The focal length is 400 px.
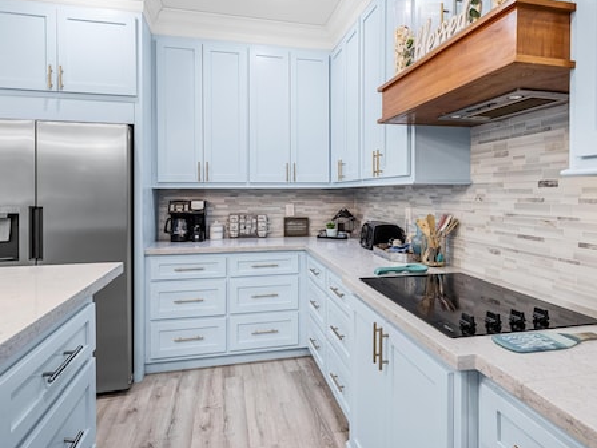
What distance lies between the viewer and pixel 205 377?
9.43ft

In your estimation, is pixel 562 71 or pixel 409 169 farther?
pixel 409 169

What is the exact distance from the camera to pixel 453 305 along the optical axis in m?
1.39

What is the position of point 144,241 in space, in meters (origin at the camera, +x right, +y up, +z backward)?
(-1.07, -0.11, -2.85)

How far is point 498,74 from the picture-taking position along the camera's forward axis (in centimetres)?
107

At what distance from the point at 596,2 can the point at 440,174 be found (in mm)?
1076

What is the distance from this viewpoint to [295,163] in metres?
3.29

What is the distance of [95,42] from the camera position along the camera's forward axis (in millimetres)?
2658

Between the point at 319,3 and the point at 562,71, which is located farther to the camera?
the point at 319,3

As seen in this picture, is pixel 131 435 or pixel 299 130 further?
pixel 299 130

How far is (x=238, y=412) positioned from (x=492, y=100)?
212cm

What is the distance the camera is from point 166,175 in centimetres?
309

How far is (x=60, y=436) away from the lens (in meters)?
1.15

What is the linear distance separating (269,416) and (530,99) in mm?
2076

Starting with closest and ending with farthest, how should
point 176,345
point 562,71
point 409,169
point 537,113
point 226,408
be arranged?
point 562,71 < point 537,113 < point 409,169 < point 226,408 < point 176,345

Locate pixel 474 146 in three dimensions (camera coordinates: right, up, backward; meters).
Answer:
(0.88, 0.39, -1.91)

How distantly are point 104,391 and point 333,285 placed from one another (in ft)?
5.33

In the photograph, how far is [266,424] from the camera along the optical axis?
7.40 ft

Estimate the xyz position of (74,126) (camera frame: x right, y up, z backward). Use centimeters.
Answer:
(-139, 61, -252)

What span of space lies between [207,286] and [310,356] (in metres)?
0.98

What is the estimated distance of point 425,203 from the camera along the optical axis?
95.5 inches

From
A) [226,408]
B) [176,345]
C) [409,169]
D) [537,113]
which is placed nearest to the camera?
[537,113]

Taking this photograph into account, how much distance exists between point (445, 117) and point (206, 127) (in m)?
2.01
